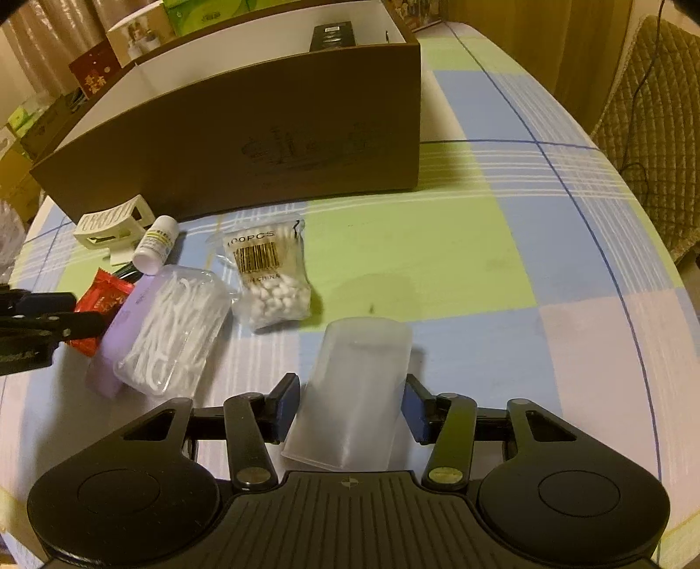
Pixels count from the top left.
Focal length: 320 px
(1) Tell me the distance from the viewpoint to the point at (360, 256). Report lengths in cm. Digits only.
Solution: 21.5
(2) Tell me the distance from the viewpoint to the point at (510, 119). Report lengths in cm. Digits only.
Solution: 27.5
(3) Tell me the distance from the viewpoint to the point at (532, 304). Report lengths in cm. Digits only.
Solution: 18.1
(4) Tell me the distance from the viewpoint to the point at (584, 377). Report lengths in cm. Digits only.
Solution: 15.3
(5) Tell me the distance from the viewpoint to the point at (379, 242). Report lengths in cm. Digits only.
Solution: 21.8
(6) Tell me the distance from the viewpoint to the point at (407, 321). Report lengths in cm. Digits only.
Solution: 18.8
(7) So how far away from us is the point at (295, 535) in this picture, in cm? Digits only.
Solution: 4.2
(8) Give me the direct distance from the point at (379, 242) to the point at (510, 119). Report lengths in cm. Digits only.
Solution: 22.2
